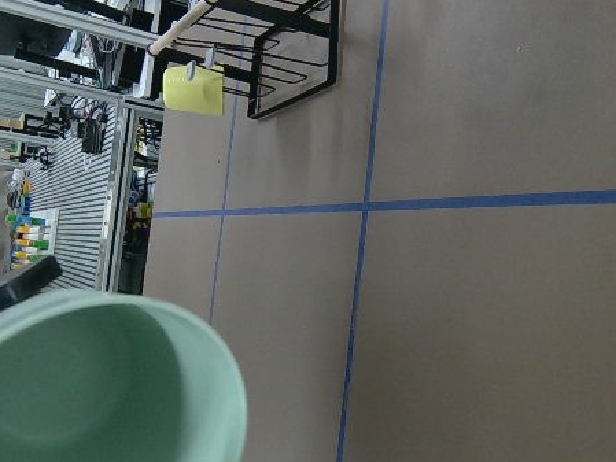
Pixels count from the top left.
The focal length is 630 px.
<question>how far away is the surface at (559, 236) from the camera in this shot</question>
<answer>19.7 in</answer>
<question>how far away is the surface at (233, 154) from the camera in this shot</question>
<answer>41.6 in</answer>
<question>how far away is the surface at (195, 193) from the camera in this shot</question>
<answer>47.0 in</answer>
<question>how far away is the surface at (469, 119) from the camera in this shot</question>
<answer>23.5 in</answer>
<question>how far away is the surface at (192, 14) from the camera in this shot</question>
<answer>30.2 in</answer>
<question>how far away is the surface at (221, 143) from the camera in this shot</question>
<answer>43.6 in</answer>
